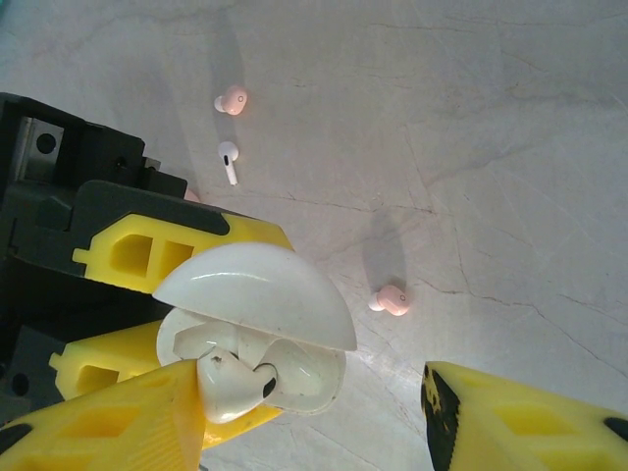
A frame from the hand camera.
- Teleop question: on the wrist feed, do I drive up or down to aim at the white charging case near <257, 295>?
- Up
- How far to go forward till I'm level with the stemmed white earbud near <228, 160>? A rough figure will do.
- 21 centimetres
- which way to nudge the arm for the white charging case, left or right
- Left
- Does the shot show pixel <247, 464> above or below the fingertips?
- Below
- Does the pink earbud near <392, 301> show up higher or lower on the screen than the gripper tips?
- Higher
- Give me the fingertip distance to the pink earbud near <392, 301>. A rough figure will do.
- 17 centimetres
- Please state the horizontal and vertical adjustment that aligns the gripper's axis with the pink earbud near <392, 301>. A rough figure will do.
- Right: 5 centimetres / down: 8 centimetres
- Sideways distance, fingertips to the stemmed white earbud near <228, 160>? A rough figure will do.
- Left: 6 centimetres
